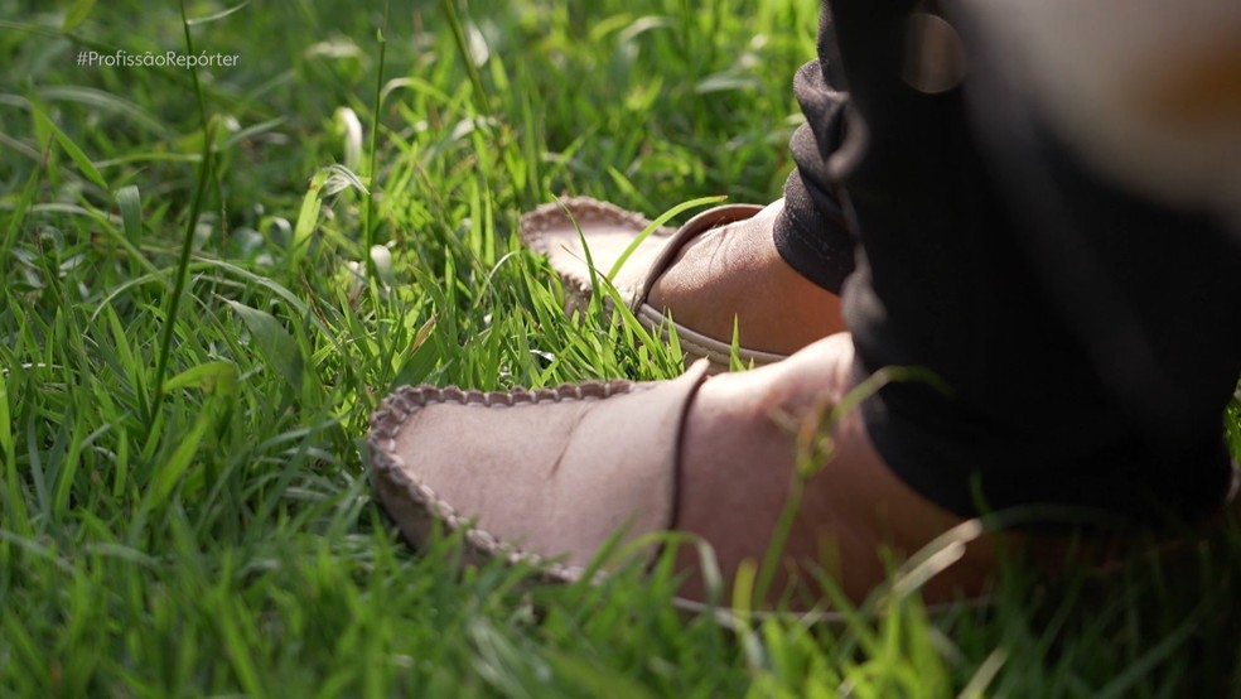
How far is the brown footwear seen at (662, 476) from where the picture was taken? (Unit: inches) 35.6
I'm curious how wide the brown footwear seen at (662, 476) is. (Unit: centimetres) 8.5
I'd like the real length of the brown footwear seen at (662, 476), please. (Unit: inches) 9.8
